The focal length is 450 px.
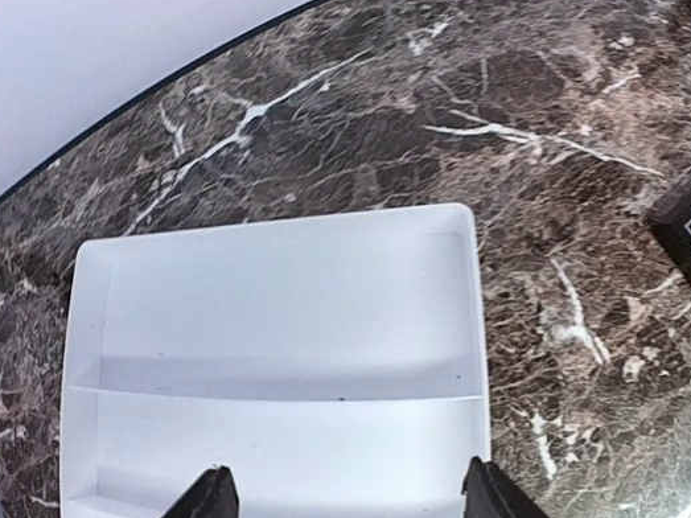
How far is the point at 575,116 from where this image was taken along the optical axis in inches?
11.03

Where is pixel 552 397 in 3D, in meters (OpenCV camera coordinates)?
(0.117, 0.078, 0.231)

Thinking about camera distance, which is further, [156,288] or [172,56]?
[172,56]

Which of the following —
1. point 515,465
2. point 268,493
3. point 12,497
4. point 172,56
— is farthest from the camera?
point 172,56

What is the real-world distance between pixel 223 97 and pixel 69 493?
32.4cm

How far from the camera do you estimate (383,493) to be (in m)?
0.232

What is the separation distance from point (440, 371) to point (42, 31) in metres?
0.403

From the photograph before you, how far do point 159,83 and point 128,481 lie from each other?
0.351 meters

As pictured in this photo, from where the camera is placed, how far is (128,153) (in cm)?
35.3

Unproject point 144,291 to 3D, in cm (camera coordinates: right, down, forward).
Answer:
(-14.3, 2.4, 30.2)

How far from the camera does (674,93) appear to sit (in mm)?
269

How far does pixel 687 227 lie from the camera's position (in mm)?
225

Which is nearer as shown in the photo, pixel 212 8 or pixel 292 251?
pixel 292 251

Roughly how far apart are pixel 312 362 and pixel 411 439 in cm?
7.3

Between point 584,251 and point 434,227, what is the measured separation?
9.6 cm

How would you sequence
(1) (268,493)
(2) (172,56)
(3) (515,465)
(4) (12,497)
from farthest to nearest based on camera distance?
(2) (172,56), (4) (12,497), (1) (268,493), (3) (515,465)

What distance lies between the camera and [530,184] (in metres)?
0.272

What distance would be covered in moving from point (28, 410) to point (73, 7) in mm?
336

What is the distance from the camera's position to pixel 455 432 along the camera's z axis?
0.236 meters

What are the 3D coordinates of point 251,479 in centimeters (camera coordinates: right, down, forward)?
(-5.6, 13.3, 24.9)

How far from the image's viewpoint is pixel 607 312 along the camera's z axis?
0.782 ft

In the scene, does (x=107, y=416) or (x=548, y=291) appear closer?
(x=548, y=291)

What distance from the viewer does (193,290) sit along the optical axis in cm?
29.3
